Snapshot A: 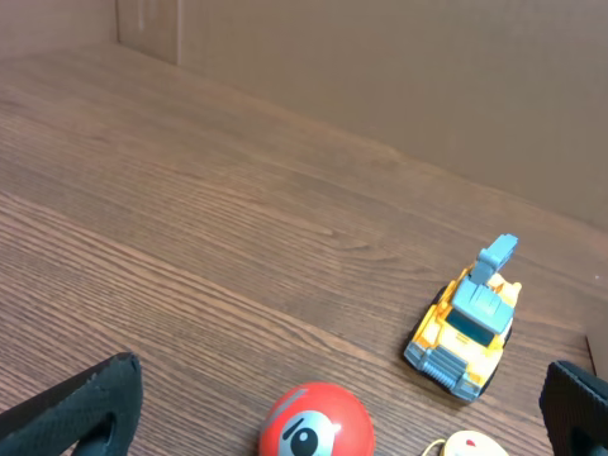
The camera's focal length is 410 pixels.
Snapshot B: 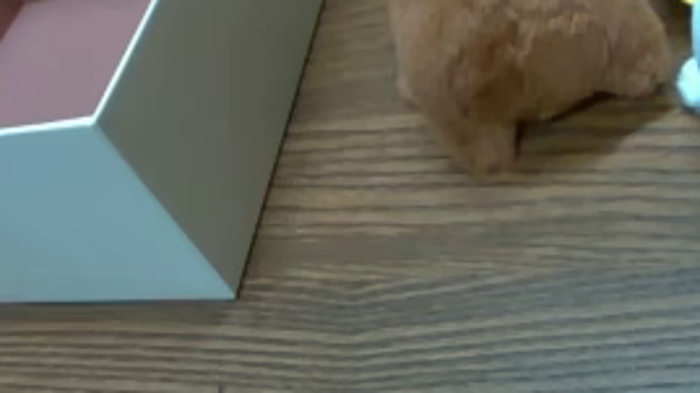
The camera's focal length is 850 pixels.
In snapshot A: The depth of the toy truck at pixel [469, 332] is twenty-six centimetres.
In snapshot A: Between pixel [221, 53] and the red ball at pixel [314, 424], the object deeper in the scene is pixel [221, 53].
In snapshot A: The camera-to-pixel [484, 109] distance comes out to fifty-two centimetres.
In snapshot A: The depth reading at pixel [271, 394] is twenty-six centimetres.
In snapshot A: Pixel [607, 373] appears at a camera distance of thirty-one centimetres.
